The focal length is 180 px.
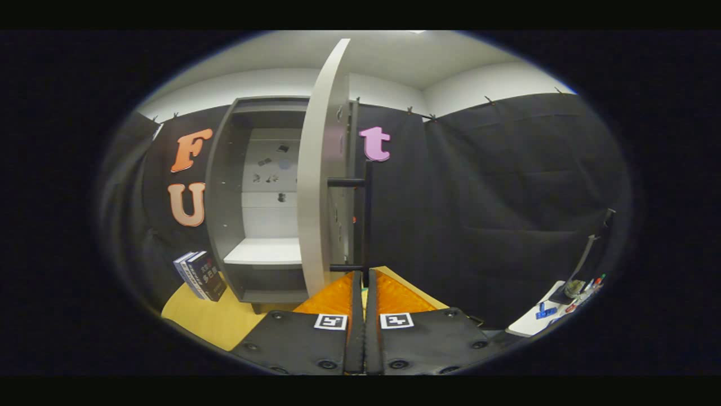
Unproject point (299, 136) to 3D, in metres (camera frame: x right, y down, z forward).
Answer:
(-0.285, -0.368, 0.711)

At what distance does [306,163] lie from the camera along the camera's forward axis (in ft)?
0.318

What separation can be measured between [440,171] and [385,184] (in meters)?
0.376

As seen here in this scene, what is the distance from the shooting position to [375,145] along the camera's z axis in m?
0.996

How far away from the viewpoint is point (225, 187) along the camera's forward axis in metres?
0.437

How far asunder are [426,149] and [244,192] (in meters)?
1.102

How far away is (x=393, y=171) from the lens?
3.453 ft

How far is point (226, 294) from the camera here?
55.0 cm

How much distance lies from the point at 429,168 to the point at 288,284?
111.0cm

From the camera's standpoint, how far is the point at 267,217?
27.21 inches

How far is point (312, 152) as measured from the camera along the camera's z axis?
0.318 feet

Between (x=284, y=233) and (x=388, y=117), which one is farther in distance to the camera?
(x=388, y=117)

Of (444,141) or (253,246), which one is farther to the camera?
(444,141)

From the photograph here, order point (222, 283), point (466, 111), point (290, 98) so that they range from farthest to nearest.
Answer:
point (466, 111), point (222, 283), point (290, 98)

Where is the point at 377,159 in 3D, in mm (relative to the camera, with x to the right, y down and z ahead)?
(70, -333, 1011)

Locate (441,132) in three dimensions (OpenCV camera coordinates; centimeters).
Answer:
(49.9, -57.5, 102.2)

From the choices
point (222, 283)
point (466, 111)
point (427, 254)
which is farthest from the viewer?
point (427, 254)

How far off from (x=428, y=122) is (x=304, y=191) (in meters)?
1.285

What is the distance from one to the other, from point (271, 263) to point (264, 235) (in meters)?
0.281

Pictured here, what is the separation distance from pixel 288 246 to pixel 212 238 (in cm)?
29.9

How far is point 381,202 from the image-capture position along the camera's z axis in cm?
103.7

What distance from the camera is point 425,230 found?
46.07 inches
